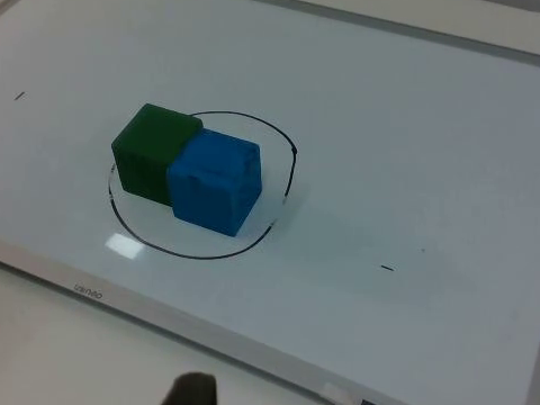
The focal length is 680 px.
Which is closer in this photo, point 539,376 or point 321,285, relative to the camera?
point 539,376

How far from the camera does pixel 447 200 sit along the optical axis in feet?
1.68

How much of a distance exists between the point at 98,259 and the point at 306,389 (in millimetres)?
174

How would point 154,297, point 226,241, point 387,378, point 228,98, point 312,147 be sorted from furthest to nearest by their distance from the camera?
point 228,98
point 312,147
point 226,241
point 154,297
point 387,378

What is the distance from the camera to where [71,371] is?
423 millimetres

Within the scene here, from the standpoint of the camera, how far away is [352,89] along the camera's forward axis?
604 mm

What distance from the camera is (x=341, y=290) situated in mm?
457

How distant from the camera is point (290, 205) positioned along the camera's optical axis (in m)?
0.51

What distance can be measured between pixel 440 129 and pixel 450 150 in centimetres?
2.5

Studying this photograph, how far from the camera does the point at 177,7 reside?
2.296 feet

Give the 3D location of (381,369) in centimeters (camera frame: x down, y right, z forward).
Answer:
(10.2, 6.8, 41.6)

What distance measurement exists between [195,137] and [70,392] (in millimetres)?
191

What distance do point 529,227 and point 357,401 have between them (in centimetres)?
18.9

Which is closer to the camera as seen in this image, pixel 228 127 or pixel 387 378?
pixel 387 378

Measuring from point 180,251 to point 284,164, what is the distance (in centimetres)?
11.4

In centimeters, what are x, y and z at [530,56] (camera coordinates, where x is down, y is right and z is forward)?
(-12.9, 23.1, 63.2)

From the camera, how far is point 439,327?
43.7cm

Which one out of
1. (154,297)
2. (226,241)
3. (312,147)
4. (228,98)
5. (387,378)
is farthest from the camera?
(228,98)

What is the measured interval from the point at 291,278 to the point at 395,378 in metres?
0.10

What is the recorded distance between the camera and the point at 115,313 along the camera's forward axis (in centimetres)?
45.2

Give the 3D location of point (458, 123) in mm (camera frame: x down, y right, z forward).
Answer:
(-64, 153, 572)

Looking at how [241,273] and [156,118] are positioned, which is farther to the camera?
[156,118]

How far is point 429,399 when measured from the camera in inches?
15.85
